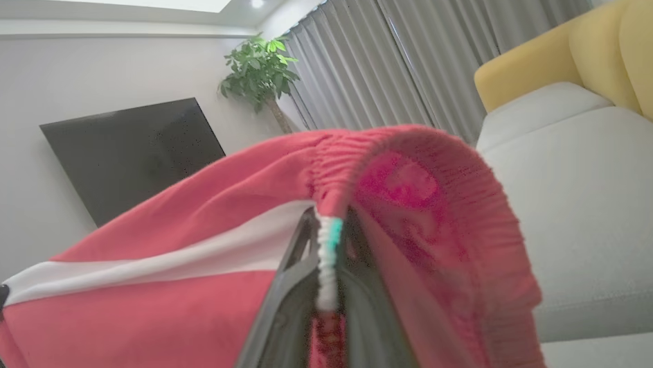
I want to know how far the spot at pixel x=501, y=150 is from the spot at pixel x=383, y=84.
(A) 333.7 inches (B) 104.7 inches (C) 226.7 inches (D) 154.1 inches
(B) 104.7 inches
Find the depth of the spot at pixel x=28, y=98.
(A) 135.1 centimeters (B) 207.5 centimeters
(B) 207.5 centimeters
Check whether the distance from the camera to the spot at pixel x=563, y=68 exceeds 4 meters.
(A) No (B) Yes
(A) No
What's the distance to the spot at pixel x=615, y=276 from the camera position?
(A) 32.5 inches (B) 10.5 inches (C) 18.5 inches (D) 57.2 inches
(C) 18.5 inches
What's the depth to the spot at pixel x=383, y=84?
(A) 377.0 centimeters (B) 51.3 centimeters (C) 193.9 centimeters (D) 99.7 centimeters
(A) 377.0 centimeters
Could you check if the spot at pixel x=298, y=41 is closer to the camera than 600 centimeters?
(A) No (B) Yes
(B) Yes
